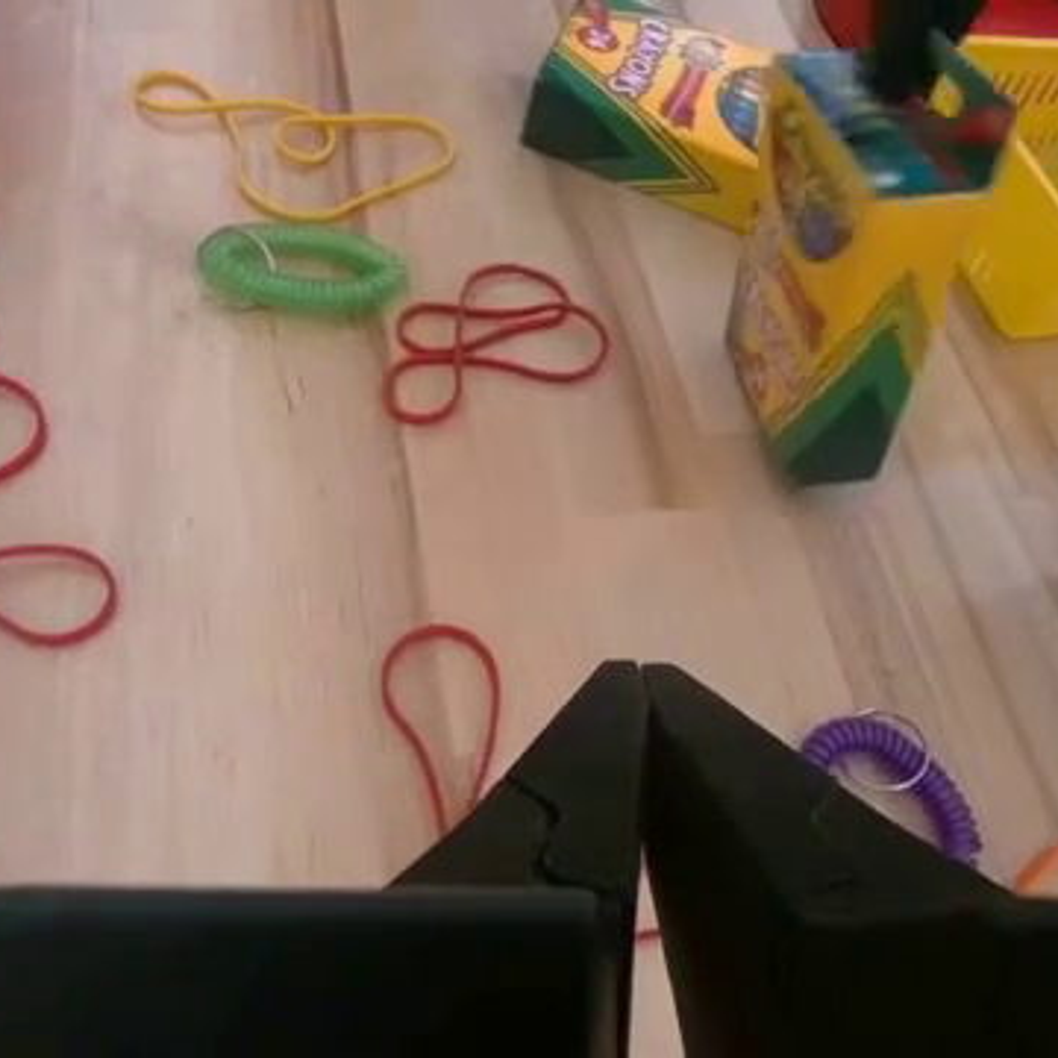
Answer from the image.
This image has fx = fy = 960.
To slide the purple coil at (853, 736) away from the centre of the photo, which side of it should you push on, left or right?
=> Left
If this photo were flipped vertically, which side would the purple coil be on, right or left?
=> Right
